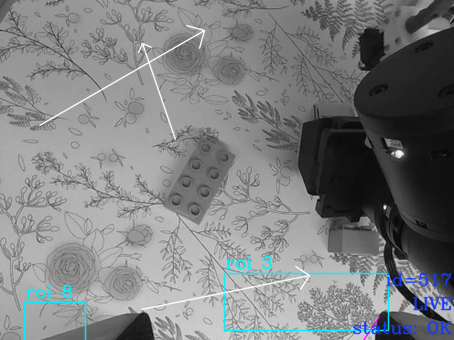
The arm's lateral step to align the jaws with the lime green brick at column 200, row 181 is 47mm to the left.
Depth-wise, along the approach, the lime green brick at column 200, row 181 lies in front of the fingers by 191mm.
